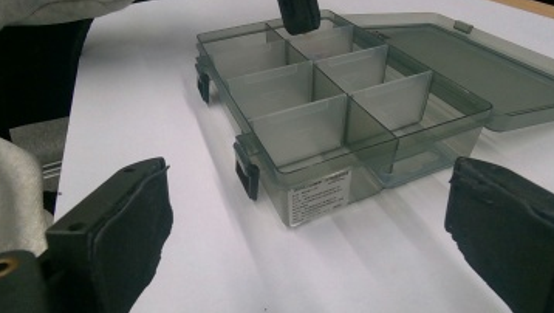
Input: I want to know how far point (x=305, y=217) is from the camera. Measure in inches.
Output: about 7.0 inches
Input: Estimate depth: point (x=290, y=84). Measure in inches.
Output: about 9.3 inches
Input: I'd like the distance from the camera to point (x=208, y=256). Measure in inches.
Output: about 6.8 inches
